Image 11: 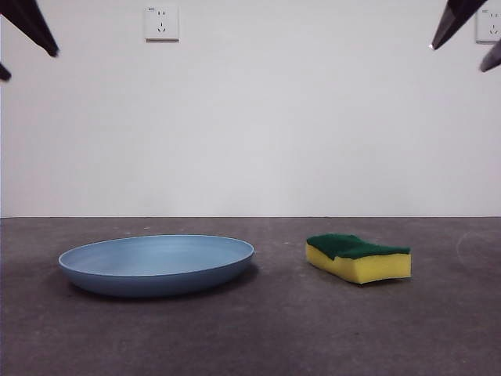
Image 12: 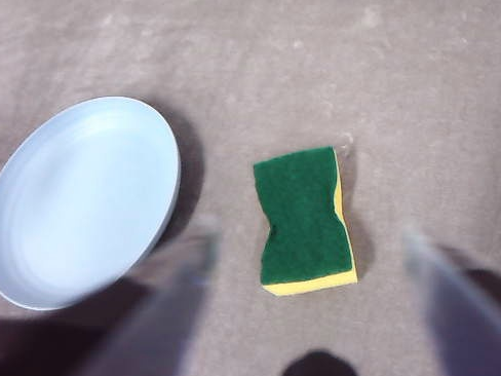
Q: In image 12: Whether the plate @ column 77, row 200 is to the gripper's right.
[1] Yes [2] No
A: 2
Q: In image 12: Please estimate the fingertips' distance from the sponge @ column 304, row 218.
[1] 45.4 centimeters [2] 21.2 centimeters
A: 2
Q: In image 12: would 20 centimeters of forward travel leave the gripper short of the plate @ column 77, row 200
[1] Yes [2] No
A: 1
